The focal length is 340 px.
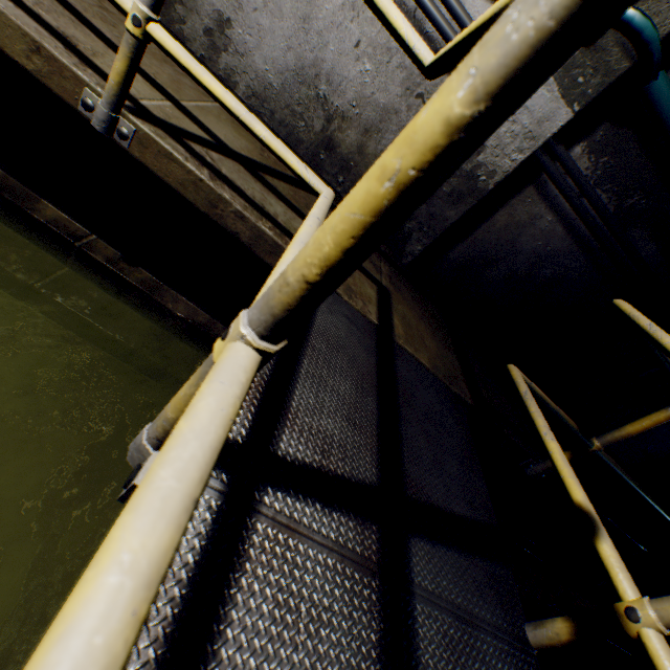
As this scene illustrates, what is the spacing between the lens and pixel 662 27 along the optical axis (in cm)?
166

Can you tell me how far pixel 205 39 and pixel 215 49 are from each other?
0.07 metres

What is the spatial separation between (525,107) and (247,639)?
2.55 m

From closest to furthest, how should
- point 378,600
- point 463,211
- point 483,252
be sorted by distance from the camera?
point 378,600, point 463,211, point 483,252

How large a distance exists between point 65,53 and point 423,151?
4.68ft

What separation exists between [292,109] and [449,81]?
2373mm

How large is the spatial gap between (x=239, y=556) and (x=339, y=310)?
0.92 metres

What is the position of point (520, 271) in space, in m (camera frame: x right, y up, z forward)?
(1.48, 0.51, 2.68)

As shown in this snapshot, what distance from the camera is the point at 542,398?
1.56 meters

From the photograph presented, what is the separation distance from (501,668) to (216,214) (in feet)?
5.10

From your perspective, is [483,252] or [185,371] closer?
[185,371]

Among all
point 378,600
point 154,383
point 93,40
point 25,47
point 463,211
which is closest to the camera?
point 378,600

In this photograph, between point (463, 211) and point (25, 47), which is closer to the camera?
point (25, 47)

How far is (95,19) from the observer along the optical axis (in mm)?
1391

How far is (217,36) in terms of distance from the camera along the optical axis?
205 cm

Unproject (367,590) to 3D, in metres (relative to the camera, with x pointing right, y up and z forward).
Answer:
(0.06, -0.50, 0.65)

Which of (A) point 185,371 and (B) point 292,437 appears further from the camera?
(A) point 185,371

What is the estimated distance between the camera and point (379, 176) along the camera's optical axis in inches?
11.7

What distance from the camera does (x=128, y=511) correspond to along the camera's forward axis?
0.79 feet

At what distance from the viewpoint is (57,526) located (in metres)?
1.13

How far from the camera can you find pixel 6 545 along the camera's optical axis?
1.03 meters

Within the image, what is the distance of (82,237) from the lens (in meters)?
1.55

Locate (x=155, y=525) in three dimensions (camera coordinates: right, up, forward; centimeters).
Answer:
(-12, -13, 23)
